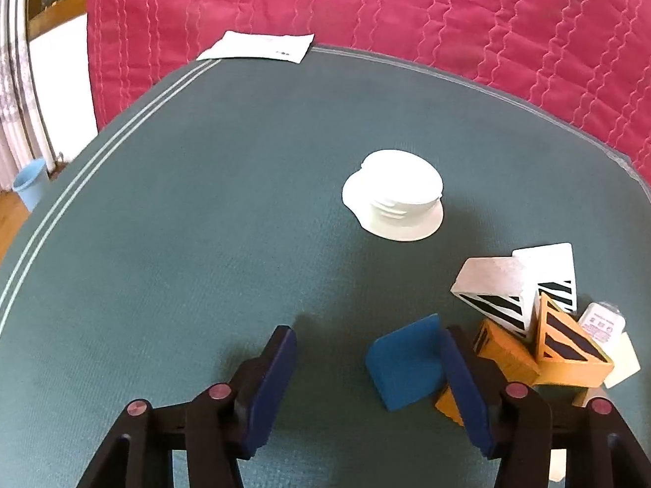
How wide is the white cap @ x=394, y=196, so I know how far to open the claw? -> 6.0 centimetres
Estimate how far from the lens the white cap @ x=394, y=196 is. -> 16.3 centimetres
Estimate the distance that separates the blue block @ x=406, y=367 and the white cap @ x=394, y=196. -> 9.0 centimetres
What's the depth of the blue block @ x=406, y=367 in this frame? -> 11.2 centimetres
